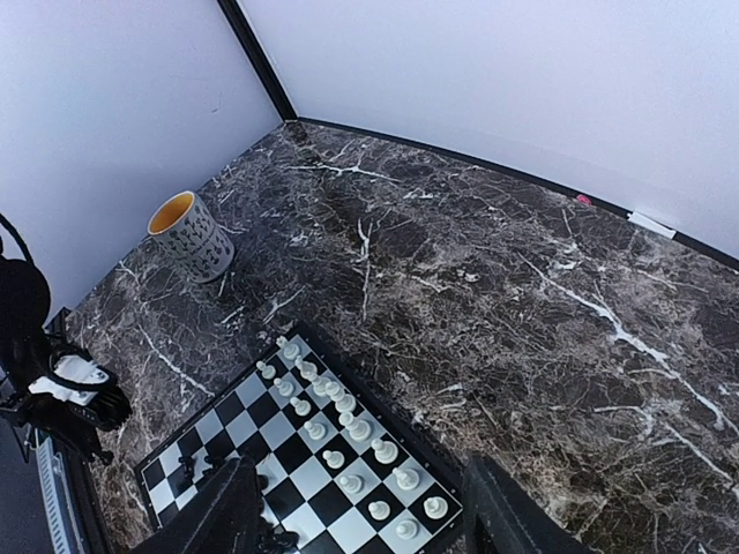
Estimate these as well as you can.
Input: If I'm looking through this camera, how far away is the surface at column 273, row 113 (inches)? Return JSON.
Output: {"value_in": 36.4}
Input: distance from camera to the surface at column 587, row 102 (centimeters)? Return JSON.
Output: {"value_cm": 36.2}
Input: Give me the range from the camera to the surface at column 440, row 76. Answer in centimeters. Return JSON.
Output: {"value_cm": 50.7}
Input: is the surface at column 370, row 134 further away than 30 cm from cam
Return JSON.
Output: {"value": true}
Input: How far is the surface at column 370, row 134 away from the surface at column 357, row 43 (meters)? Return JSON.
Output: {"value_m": 0.180}
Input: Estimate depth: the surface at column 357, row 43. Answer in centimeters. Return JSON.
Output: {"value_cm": 57.4}
